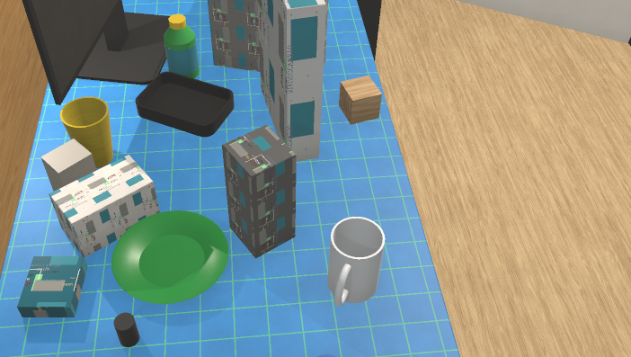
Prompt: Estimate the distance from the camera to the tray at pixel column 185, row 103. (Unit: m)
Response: 1.225 metres.

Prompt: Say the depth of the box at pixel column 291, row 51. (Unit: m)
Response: 0.969 metres.

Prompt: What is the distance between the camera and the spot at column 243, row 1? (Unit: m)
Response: 1.192 metres.

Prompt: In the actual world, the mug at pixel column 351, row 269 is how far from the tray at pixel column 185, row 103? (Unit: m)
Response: 0.506 metres.

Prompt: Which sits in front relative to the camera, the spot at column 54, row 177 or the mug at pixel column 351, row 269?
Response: The mug at pixel column 351, row 269.

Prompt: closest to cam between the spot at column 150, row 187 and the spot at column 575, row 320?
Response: The spot at column 150, row 187.

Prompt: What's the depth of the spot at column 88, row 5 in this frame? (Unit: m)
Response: 1.121 metres.

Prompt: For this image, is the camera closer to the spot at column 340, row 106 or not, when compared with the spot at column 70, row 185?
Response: No.

